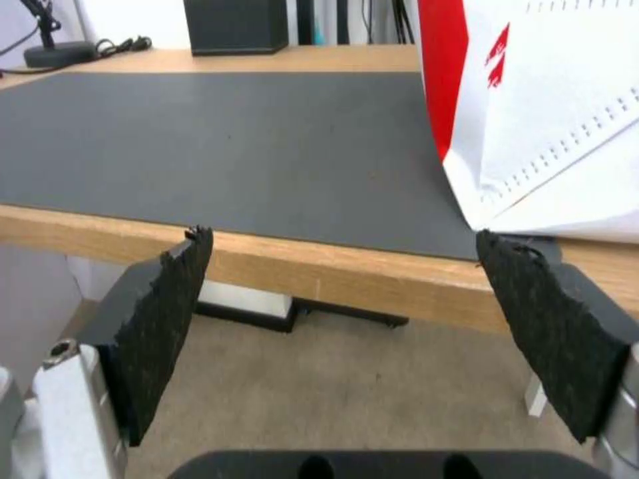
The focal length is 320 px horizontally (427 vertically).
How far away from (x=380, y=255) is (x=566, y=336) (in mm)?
134

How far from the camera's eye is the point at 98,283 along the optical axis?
136.6cm

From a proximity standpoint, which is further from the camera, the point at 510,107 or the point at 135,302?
the point at 510,107

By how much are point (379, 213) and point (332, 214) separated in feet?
0.116

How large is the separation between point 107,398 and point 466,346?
1232 mm

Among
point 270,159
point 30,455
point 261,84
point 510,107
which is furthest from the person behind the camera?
point 261,84

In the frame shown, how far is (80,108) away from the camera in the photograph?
48.4 centimetres

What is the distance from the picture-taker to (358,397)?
1036mm

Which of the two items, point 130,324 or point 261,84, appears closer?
point 130,324

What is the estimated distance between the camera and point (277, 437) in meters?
0.970

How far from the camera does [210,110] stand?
1.438 ft

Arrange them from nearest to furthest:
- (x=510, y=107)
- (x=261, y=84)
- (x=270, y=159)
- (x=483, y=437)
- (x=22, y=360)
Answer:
(x=510, y=107), (x=270, y=159), (x=261, y=84), (x=483, y=437), (x=22, y=360)

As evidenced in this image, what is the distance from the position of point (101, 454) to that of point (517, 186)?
0.749 ft

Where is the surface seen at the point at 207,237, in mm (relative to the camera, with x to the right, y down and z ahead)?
(-45, -1, 128)

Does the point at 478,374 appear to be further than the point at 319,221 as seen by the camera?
Yes

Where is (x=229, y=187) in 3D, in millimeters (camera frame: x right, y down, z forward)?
(-80, -35, 285)

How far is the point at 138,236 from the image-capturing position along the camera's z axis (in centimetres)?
25.5

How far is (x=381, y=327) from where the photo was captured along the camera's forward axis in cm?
121.8

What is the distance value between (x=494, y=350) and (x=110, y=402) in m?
1.260

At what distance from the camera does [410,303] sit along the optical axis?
213mm

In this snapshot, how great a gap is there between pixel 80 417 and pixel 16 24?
133.0 cm

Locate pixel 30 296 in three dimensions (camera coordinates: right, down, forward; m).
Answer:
(-1.041, 0.150, 1.157)

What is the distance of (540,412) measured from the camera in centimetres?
95.7
